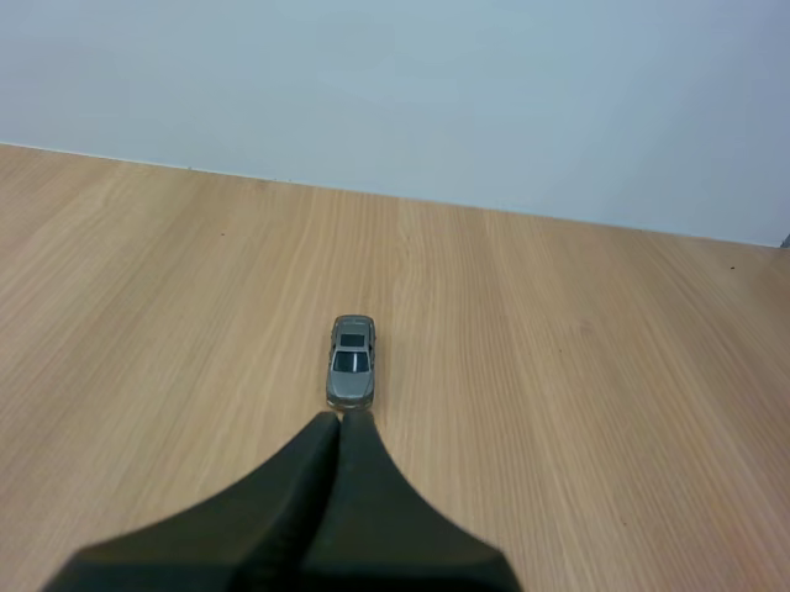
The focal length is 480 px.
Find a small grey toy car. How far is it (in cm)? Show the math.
Location: (352, 352)
Edge pixels: (330, 361), (374, 361)
Size in the image = 374 - 330 = 44 px
Real size: about 2.5 cm
Depth = focal length * real size / size in the image = 480 * 2.5 / 44 = 27.3 cm
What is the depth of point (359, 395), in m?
0.26
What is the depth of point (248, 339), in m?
0.29
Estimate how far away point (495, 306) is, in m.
0.35
